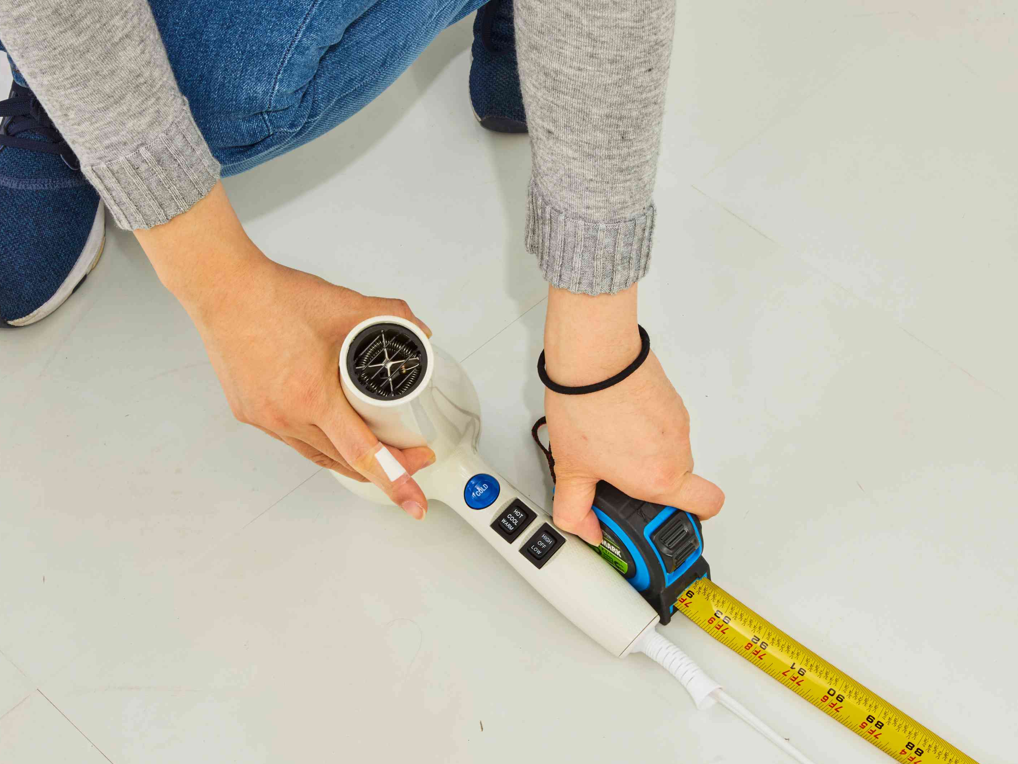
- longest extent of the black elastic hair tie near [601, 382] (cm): 5.2
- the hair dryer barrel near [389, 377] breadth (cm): 6.4
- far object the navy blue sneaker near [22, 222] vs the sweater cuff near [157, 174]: navy blue sneaker
